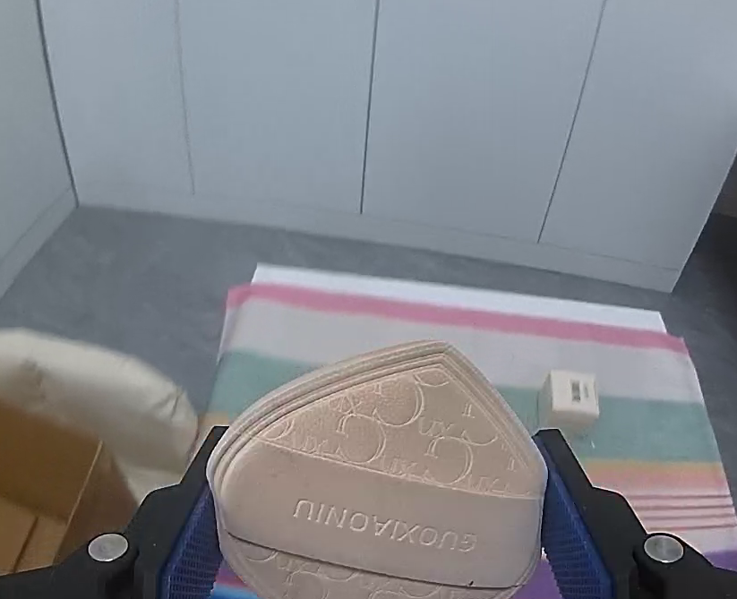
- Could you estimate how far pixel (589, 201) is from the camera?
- ~1.3 meters
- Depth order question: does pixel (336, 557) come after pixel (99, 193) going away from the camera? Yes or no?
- no
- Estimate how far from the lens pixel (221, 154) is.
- ~1.4 meters
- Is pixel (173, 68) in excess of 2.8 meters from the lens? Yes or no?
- no
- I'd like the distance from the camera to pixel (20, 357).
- ~0.5 meters
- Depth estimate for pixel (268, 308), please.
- ~0.6 meters
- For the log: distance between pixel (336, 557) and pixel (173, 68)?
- ~1.4 meters
